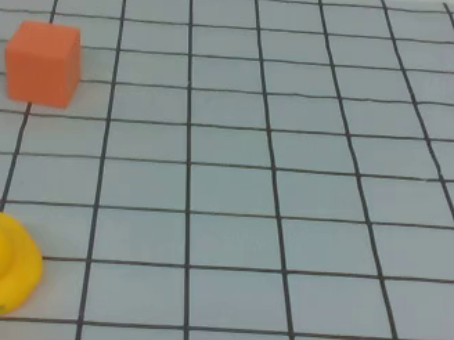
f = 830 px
How much distance separates the camera from the orange block at <44, 49>?
A. 495 millimeters
B. 262 millimeters
A.
Determine whether the orange block at <44, 49> is narrower than 30 millimeters.
A. No
B. Yes
A.
